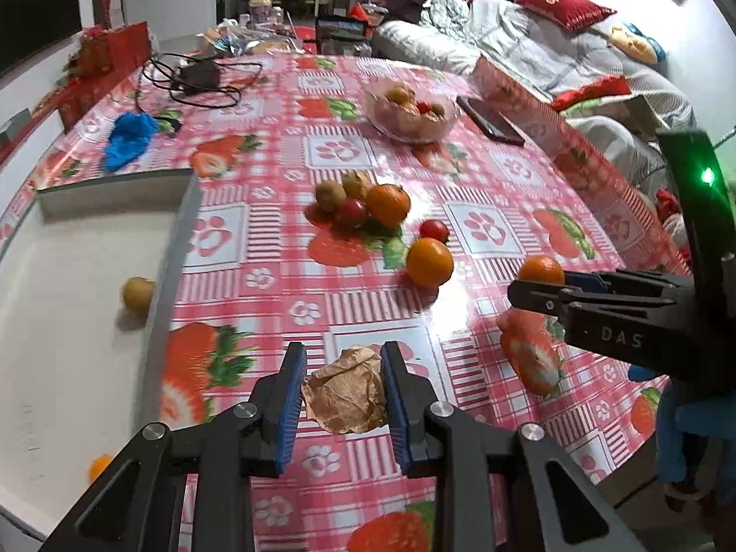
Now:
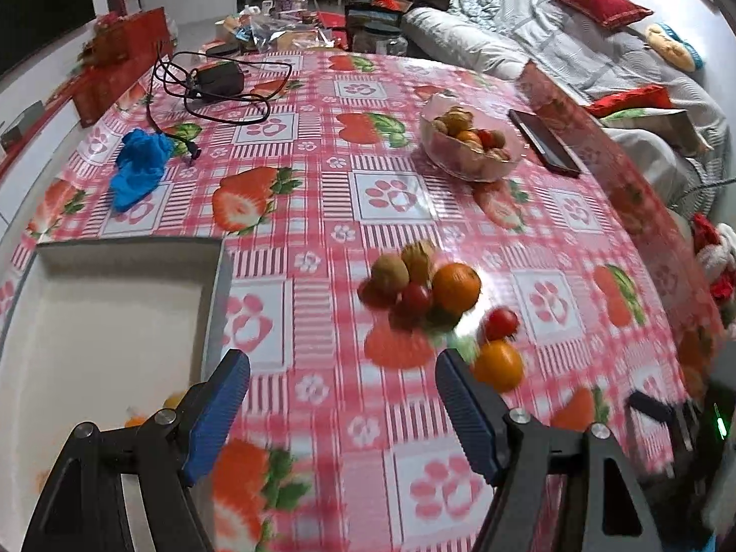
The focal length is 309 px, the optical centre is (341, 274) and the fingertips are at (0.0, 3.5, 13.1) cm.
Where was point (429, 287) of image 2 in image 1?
[364, 203]
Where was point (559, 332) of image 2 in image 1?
[496, 250]
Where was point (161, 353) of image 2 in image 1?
[135, 261]
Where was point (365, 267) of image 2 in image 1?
[311, 196]
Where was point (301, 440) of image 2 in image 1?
[247, 319]
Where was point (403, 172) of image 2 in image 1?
[350, 136]
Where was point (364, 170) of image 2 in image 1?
[317, 135]
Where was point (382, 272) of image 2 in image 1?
[321, 191]
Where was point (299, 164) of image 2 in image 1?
[263, 132]
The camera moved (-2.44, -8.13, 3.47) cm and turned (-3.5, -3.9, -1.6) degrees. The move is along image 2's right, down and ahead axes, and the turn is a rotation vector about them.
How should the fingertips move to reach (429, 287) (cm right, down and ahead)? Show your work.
Same point in image 1: (364, 203)
Lens distortion: small
Without the rotation = (364, 203) rotated by (3.5, 3.9, 1.6) degrees = (388, 183)
Parallax in y = 183 − 287 = -104 px
Pixels from centre = 183 − 274 = -91 px
Depth = (focal length × move down − pixels from centre × move ahead) ÷ parallax = (309 × (-8.13) − (-91) × 3.47) ÷ (-104) = (-2512.17 − (-315.77)) ÷ (-104) = -2196.4 ÷ (-104) = 21.1 cm
Right of the camera ≈ 6.2 cm
Down from the camera ≈ 0.9 cm
Offset = (right, down, depth) − fingertips = (6.2, 0.9, 21.1) − (0.0, 3.5, 13.1) = (6.2, -2.6, 8.0) cm
Is that point where the fingertips would close? no
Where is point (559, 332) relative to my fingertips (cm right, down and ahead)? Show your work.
Same point in image 1: (496, 250)
Lens distortion: too large to triangulate
Estimated depth ≈ 20.9 cm
Right of the camera ≈ 18.3 cm
Down from the camera ≈ 4.9 cm
Offset = (right, down, depth) − fingertips = (18.3, 4.9, 20.9) − (0.0, 3.5, 13.1) = (18.3, 1.4, 7.8) cm
Is that point where the fingertips would close? no
